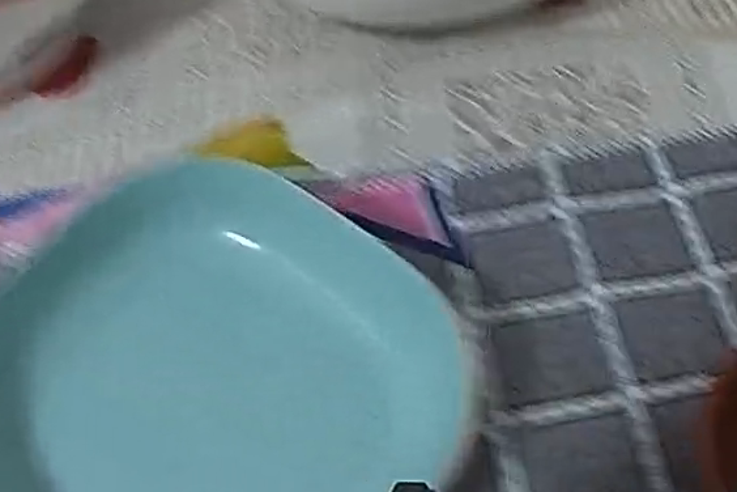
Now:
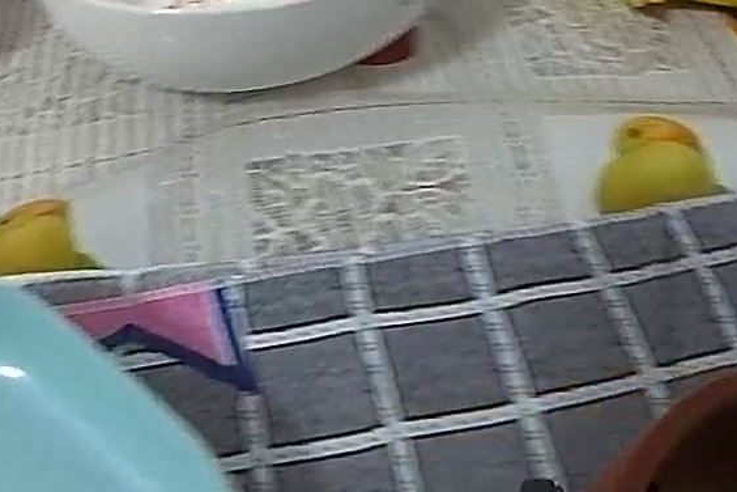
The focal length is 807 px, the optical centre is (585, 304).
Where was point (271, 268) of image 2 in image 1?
[473, 164]
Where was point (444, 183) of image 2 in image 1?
[624, 97]
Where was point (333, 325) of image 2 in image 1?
[534, 208]
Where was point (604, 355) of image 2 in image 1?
out of view
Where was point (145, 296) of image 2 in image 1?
[359, 188]
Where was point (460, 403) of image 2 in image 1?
[651, 269]
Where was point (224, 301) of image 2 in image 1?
[432, 191]
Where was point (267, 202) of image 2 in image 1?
[466, 113]
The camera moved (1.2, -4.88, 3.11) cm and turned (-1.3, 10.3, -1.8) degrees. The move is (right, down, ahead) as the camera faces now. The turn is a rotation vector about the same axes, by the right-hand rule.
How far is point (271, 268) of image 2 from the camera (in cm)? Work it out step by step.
In image 1: (473, 164)
Lens distortion: too large to triangulate
Depth by eye ~ 25.3 cm
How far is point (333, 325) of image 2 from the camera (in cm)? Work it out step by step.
In image 1: (534, 208)
Lens distortion: too large to triangulate
Depth by eye ~ 24.9 cm
